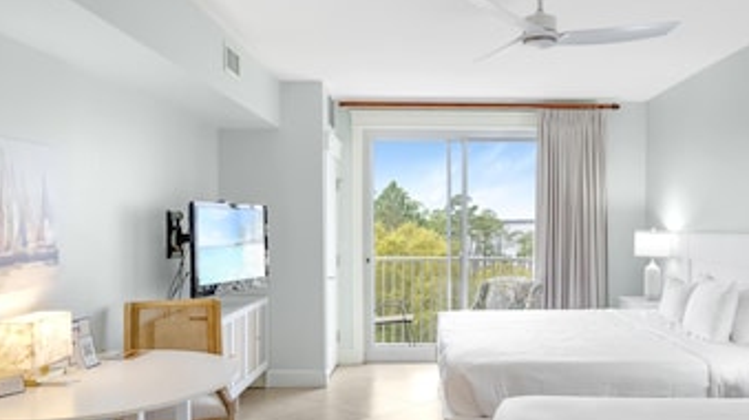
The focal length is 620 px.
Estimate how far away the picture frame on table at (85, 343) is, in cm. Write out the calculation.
Edge pixels: (75, 317), (88, 368)
Actual size ≈ 23.5 cm
Size in the image = √((88 − 75)² + (368 − 317)²) = 53 px
Distance = focal length × actual size / size in the image = 620 × 23.5 / 53 = 274.9 cm
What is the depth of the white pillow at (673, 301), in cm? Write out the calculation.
Edge pixels: (682, 279), (667, 322)
Actual size ≈ 31.2 cm
Size in the image = √((682 − 667)² + (322 − 279)²) = 46 px
Distance = focal length × actual size / size in the image = 620 × 31.2 / 46 = 420.5 cm
